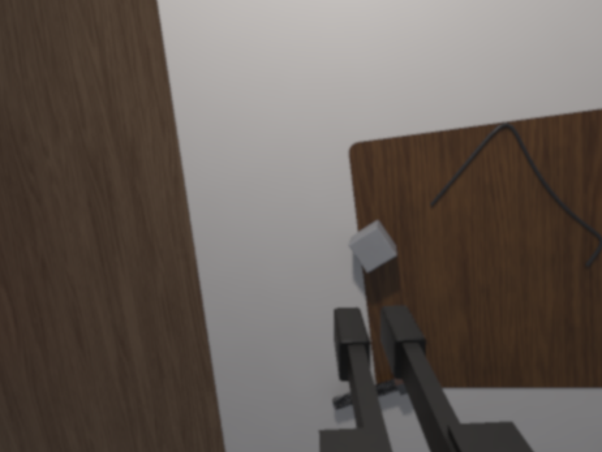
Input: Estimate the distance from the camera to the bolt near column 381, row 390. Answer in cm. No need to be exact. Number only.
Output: 46
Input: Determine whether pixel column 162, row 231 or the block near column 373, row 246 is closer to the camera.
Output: block near column 373, row 246
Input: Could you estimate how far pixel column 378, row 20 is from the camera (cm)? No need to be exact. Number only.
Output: 38
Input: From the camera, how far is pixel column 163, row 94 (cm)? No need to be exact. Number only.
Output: 113
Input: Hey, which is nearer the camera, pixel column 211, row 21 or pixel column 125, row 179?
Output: pixel column 211, row 21
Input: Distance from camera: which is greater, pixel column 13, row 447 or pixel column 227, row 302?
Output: pixel column 13, row 447
